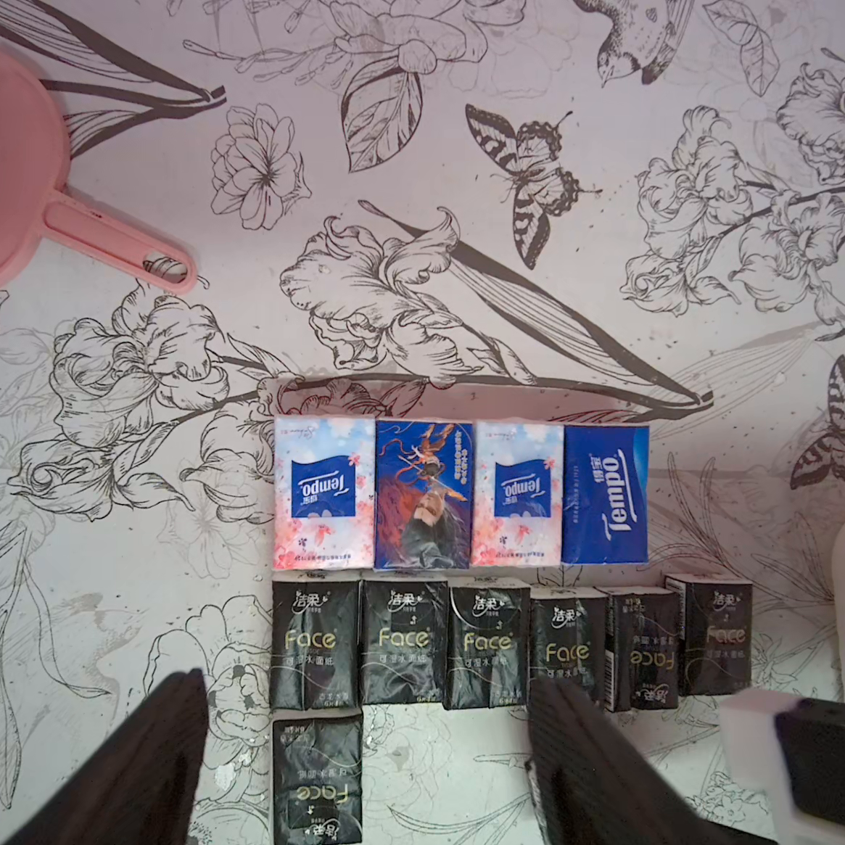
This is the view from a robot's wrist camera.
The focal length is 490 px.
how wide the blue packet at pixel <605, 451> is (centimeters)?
Somewhere near 5 cm.
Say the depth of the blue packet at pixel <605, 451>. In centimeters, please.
Approximately 27 cm.
